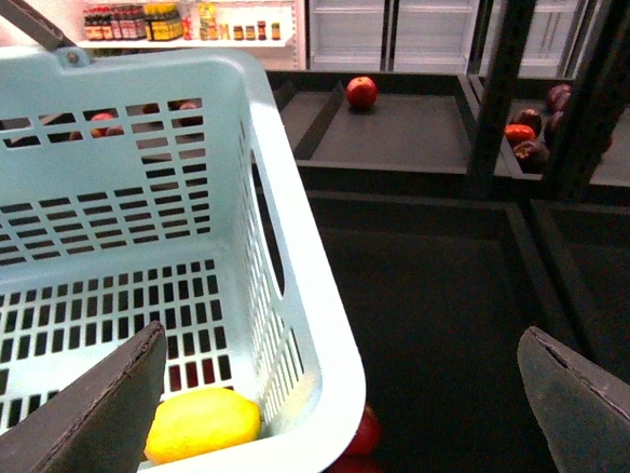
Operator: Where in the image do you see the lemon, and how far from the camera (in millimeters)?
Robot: 203,421, 284 millimeters
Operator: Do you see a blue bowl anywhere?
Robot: no
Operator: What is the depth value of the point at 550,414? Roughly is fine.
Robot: 88 millimeters
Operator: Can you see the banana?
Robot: no
